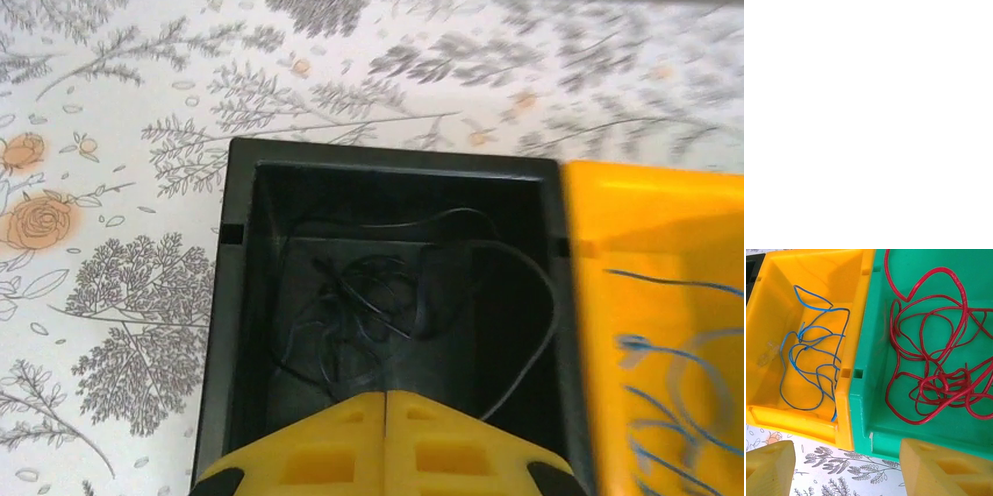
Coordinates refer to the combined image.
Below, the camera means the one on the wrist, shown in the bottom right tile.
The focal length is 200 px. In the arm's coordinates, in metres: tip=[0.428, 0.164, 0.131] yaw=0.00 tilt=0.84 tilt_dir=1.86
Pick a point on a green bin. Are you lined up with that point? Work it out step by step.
Green bin: at (861, 419)
Going straight down, the gripper lands at: (875, 447)
Offset right in the image ≈ -0.006 m
Offset up in the image ≈ 0.021 m
Image right, in the arm's axes = (cos(yaw), sin(yaw)) = (cos(0.00), sin(0.00)) = (1.000, 0.000)
Image up, in the arm's axes = (-sin(yaw), cos(yaw)) = (0.000, 1.000)
Move = offset right × image right + offset up × image up = -0.006 × (1.000, 0.000) + 0.021 × (0.000, 1.000) = (-0.006, 0.021) m
Target = tip + move = (0.428, 0.164) + (-0.006, 0.021) = (0.422, 0.185) m
Distance to move = √((-0.006)² + 0.021²) = 0.022 m
Lined up (within 0.02 m)? 0.022 ≥ 0.02, so no
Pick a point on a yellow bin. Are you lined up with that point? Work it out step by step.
Yellow bin: at (781, 280)
Going straight down, the gripper lands at: (875, 447)
Offset right in the image ≈ -0.095 m
Offset up in the image ≈ 0.186 m
Image right, in the arm's axes = (cos(yaw), sin(yaw)) = (cos(0.00), sin(0.00)) = (1.000, 0.000)
Image up, in the arm's axes = (-sin(yaw), cos(yaw)) = (0.000, 1.000)
Move = offset right × image right + offset up × image up = -0.095 × (1.000, 0.000) + 0.186 × (0.000, 1.000) = (-0.095, 0.186) m
Target = tip + move = (0.428, 0.164) + (-0.095, 0.186) = (0.333, 0.350) m
Distance to move = √((-0.095)² + 0.186²) = 0.209 m
Lined up (within 0.02 m)? 0.209 ≥ 0.02, so no
